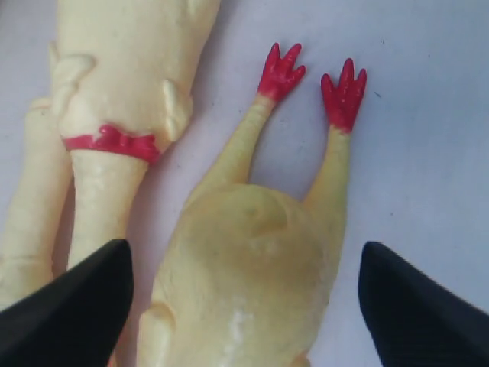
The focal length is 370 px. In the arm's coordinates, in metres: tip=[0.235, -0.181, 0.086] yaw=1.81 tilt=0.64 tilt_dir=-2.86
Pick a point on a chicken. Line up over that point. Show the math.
Chicken: pixel (248, 269)
Going straight down, the gripper lands at: (250, 267)
Error right in the picture ~ 0.000 m
Error up in the picture ~ 0.000 m
Picture right, in the arm's axes = (cos(yaw), sin(yaw)) = (cos(1.81), sin(1.81)) = (-0.237, 0.972)
Picture up, in the arm's axes = (-sin(yaw), cos(yaw)) = (-0.972, -0.237)
Move = error right * picture right + error up * picture up = 0.000 * (-0.237, 0.972) + 0.000 * (-0.972, -0.237) = (0.000, 0.000) m
Goal = tip + move = (0.235, -0.181) + (0.000, 0.000) = (0.235, -0.181) m
Distance to move = sqrt(0.000**2 + 0.000**2) = 0.000 m
Lined up to begin with (within 0.02 m)? 0.000 < 0.02, so yes
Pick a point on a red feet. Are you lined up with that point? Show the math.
Red feet: pixel (344, 99)
Going straight down, the gripper lands at: (250, 267)
Error right in the picture ~ 0.058 m
Error up in the picture ~ 0.102 m
Picture right, in the arm's axes = (cos(yaw), sin(yaw)) = (cos(1.81), sin(1.81)) = (-0.237, 0.972)
Picture up, in the arm's axes = (-sin(yaw), cos(yaw)) = (-0.972, -0.237)
Move = error right * picture right + error up * picture up = 0.058 * (-0.237, 0.972) + 0.102 * (-0.972, -0.237) = (-0.113, 0.032) m
Goal = tip + move = (0.235, -0.181) + (-0.113, 0.032) = (0.122, -0.149) m
Distance to move = sqrt((-0.113)**2 + 0.032**2) = 0.117 m
Lined up (within 0.02 m)? 0.117 >= 0.02, so no
